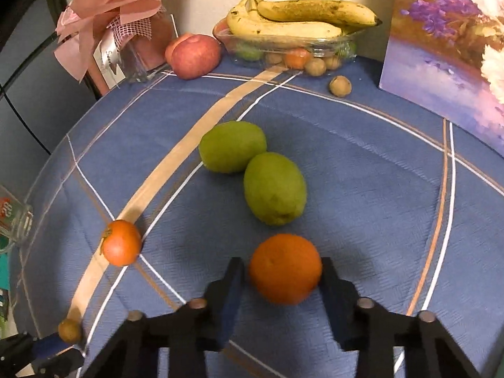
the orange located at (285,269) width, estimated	3.7 centimeters.
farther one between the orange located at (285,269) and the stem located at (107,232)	The stem.
